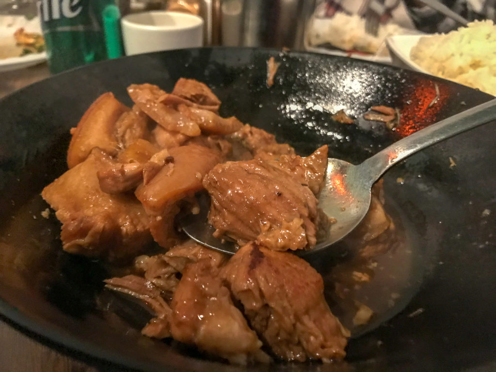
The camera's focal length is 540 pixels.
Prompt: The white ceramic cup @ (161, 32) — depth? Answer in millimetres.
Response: 425 millimetres

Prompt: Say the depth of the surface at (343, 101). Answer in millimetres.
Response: 374 millimetres

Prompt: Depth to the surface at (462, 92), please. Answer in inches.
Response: 13.6 inches

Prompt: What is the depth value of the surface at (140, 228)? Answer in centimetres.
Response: 28.8 centimetres

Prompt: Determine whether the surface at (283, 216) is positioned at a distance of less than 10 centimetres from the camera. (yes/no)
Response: no

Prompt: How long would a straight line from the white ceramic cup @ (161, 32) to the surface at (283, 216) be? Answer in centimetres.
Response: 22.2 centimetres

